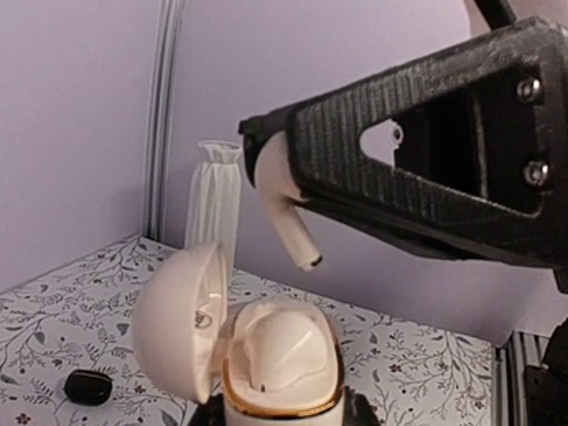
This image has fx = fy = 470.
Input: Find which of the point at <223, 183> and the point at <6, 36> lies farther from the camera.
(A) the point at <223, 183>
(B) the point at <6, 36>
Output: (A)
Input: Would the point at <131, 279> be more than 20 inches from the camera in this shot?
(A) No
(B) Yes
Output: (B)
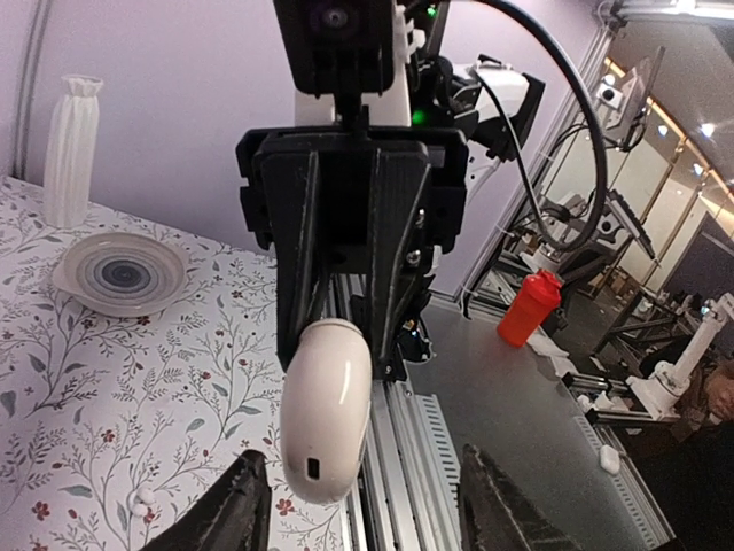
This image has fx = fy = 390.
Input: Find which of the point at <665, 229> and the point at <309, 289> lies farther from the camera.
(A) the point at <309, 289>
(B) the point at <665, 229>
Output: (B)
Input: Would the point at <168, 80> be more than 38 inches from the camera in this shot?
(A) No
(B) Yes
Output: (A)
